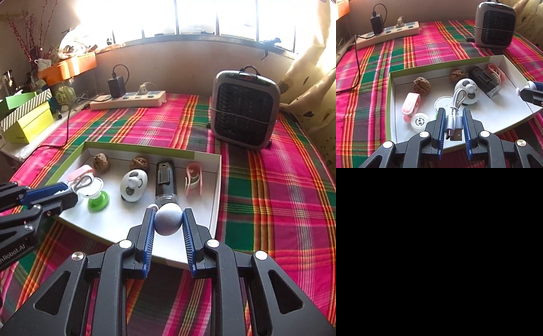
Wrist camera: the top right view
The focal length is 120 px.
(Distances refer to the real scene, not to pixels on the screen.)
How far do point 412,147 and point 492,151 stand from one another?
0.161 feet

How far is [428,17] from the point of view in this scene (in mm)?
515

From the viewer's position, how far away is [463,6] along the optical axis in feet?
1.61

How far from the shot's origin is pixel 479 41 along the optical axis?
29.9 centimetres

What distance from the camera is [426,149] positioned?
72 millimetres

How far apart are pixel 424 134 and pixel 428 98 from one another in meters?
0.13

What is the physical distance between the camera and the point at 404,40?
0.36 meters

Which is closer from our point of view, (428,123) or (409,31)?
(428,123)

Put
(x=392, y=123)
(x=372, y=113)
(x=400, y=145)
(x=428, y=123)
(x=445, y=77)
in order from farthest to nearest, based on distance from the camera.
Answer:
(x=445, y=77)
(x=372, y=113)
(x=392, y=123)
(x=428, y=123)
(x=400, y=145)

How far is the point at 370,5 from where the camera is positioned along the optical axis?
412 millimetres

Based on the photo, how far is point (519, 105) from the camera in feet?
0.60

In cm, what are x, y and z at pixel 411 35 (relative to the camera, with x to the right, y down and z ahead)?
(-10.1, -16.8, 38.8)

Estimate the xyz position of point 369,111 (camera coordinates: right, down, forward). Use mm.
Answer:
(-131, 51, 192)

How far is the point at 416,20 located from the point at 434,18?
0.09 meters

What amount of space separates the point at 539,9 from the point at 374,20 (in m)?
0.86

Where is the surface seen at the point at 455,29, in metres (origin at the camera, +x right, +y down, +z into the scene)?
(0.058, -0.208, 0.419)

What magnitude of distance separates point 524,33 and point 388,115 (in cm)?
82.2

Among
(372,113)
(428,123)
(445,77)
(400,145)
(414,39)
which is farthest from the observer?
(414,39)

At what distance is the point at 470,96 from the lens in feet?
0.61

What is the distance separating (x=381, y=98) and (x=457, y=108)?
15.8cm

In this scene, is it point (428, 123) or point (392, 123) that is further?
point (392, 123)

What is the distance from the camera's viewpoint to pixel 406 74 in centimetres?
21.7

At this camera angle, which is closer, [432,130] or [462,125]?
[432,130]
